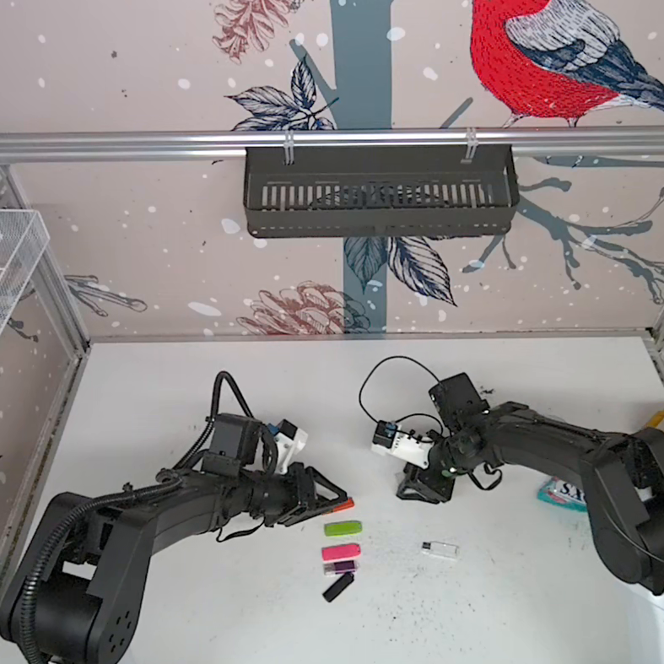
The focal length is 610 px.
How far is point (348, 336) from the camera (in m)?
1.282
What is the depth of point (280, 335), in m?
1.276
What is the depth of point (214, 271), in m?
1.159
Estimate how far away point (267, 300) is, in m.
1.218
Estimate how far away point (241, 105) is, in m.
0.934
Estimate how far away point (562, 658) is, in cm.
84.8
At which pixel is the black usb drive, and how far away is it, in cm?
(336, 589), 90.0 cm
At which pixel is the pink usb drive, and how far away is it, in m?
(329, 553), 0.939 m
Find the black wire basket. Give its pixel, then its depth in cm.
(290, 191), 96.0 cm
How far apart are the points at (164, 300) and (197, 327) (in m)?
0.083
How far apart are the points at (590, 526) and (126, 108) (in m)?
0.857
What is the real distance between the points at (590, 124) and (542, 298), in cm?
35.0
